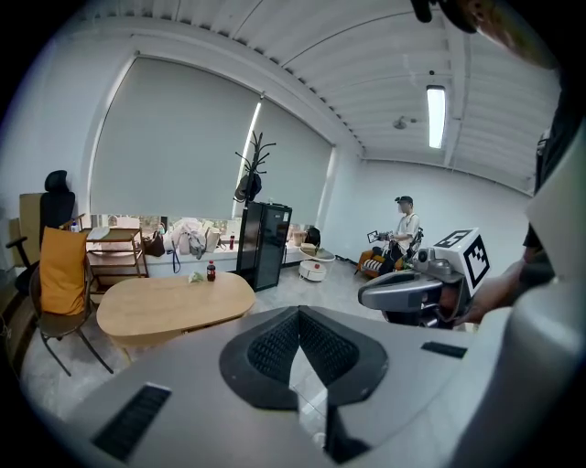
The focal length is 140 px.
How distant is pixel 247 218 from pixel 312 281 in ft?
4.568

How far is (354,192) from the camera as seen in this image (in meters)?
3.156

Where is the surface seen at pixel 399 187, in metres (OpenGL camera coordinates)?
(2.266, 1.008, -2.481)

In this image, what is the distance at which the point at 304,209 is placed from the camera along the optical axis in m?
2.499

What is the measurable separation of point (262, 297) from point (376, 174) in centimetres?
339.5

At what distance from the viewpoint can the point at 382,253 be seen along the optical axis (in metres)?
2.693

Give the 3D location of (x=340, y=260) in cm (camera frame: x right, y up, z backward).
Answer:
(114.1, -64.4, -333.4)

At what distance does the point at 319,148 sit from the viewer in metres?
2.313

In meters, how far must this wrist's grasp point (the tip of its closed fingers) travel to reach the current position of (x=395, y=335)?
0.072

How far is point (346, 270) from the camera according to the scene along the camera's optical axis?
2781mm

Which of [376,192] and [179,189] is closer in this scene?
[179,189]

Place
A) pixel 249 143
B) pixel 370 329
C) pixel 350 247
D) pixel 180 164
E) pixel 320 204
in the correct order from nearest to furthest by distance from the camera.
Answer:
pixel 370 329, pixel 180 164, pixel 249 143, pixel 320 204, pixel 350 247

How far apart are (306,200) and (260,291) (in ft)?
5.554

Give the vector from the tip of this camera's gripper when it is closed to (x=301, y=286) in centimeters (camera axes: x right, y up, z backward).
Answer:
(9.5, -69.4, -179.2)

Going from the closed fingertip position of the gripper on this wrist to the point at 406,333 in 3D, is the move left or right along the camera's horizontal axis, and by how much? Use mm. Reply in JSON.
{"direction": "right", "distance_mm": 51}

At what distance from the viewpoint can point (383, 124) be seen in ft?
5.672

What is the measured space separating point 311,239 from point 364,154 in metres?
2.439

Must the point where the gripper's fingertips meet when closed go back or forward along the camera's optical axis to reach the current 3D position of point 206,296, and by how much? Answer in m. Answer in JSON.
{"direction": "forward", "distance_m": 0.632}

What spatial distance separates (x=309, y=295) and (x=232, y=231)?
4.542 feet

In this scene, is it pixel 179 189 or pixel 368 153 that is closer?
pixel 179 189

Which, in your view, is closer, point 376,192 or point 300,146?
point 300,146

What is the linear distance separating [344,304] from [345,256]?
1815 mm

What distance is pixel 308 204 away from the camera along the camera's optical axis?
2519 mm

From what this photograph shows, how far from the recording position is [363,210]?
3.014 m

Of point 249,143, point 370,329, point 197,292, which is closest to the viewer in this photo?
point 370,329

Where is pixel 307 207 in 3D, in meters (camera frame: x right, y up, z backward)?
(0.235, 0.508, -2.519)

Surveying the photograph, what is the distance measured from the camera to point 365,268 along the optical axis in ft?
7.975
